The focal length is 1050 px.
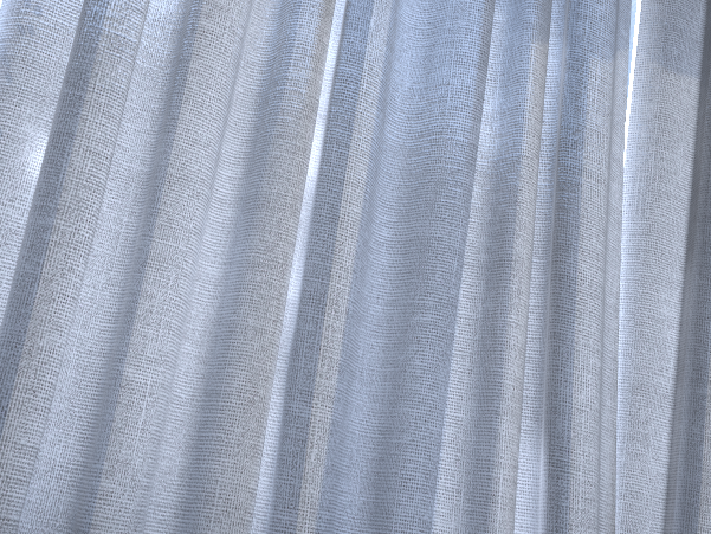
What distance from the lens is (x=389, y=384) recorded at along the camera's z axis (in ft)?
4.26

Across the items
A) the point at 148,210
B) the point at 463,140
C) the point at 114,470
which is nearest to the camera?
the point at 114,470

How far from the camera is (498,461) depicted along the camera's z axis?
1.27 meters

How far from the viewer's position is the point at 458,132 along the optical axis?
4.51ft

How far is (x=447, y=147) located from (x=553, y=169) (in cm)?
19

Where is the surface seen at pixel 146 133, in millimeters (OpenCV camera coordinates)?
(-254, -162, 1274)

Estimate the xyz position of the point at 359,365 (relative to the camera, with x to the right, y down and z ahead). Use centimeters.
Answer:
(0, 12, 131)

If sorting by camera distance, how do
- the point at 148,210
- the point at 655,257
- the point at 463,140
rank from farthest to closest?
the point at 655,257 → the point at 463,140 → the point at 148,210

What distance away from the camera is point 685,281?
1528mm

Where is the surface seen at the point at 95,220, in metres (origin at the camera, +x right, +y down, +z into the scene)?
(-0.29, -0.05, 1.19)

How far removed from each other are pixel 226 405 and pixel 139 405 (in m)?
0.10

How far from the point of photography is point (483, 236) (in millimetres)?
1386

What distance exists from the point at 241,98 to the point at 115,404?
42 cm

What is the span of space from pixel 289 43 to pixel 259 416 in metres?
0.47

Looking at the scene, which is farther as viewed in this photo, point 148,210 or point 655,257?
point 655,257

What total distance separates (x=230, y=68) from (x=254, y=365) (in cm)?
37

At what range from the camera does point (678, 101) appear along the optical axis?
159cm

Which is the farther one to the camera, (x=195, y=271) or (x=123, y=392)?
(x=195, y=271)

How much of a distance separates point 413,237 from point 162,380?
1.22 feet

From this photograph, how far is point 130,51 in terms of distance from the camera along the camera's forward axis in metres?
1.24

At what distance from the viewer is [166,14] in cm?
132

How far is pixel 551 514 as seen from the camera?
1296 mm

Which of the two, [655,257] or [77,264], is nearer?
[77,264]
